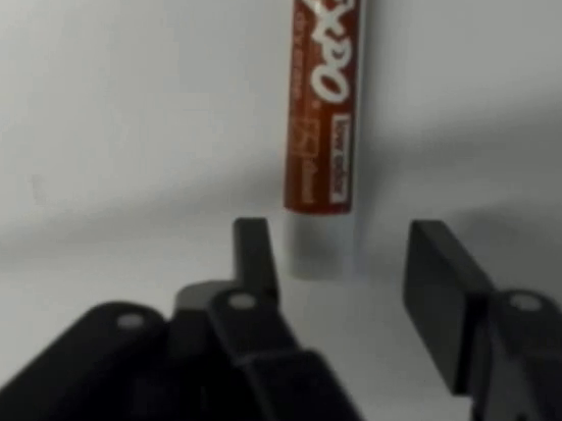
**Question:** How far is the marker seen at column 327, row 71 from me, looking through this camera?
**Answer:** About 6.7 inches

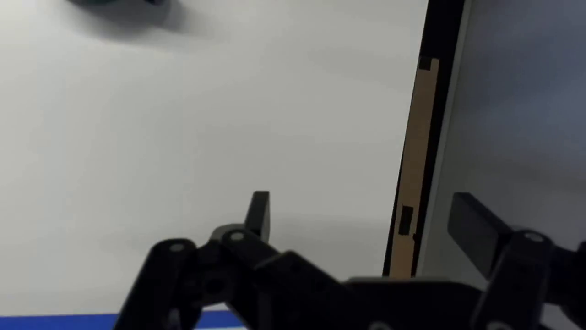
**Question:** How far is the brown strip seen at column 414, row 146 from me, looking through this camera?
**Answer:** About 58.7 inches

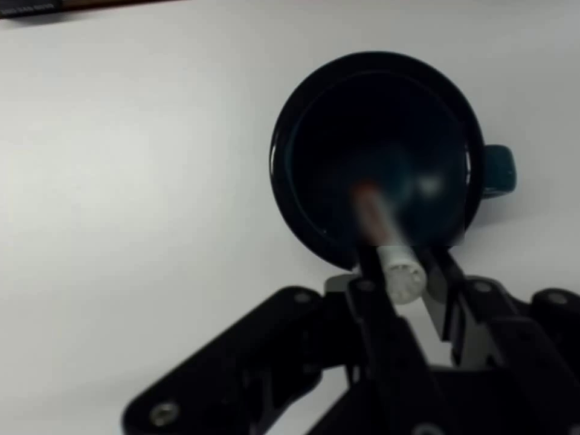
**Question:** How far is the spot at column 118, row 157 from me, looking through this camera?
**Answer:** About 11.1 inches

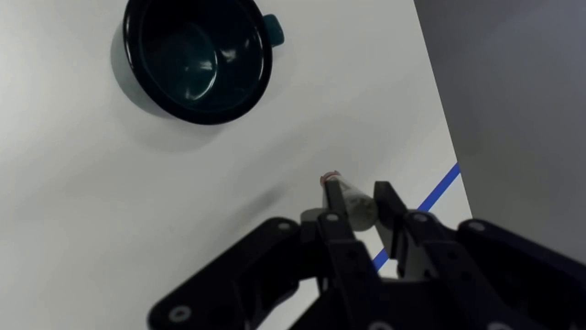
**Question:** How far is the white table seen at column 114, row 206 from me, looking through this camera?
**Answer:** About 11.1 inches

